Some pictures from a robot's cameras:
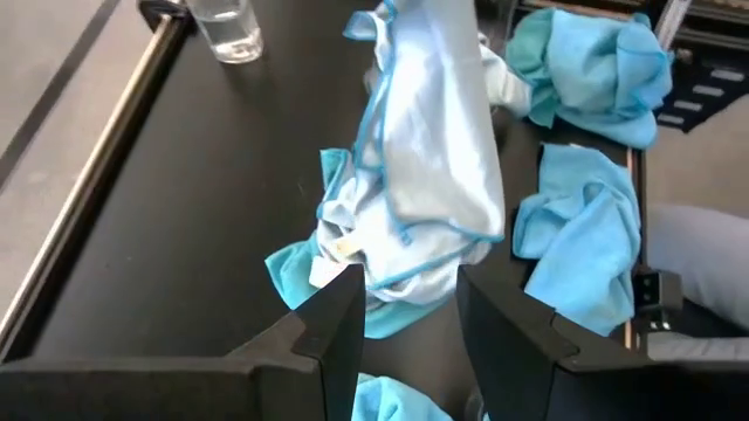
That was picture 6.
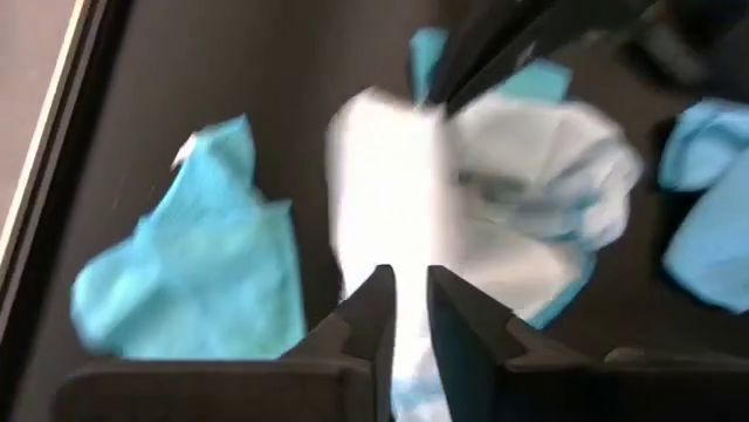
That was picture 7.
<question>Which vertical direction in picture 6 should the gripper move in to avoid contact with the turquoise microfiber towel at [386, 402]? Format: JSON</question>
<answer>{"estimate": "up"}</answer>
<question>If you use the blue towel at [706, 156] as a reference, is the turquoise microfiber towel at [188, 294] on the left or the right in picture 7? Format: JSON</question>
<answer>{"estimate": "left"}</answer>
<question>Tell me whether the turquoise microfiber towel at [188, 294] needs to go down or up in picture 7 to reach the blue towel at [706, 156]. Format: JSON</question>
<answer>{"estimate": "up"}</answer>
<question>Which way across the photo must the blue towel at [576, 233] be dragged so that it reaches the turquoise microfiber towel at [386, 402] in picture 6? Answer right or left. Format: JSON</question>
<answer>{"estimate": "left"}</answer>
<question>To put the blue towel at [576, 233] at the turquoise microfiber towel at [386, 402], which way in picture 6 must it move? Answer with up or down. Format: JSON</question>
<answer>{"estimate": "down"}</answer>
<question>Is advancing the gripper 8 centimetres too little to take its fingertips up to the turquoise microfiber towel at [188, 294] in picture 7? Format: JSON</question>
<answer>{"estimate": true}</answer>
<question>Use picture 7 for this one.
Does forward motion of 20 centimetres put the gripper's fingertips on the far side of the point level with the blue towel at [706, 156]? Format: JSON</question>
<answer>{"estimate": false}</answer>
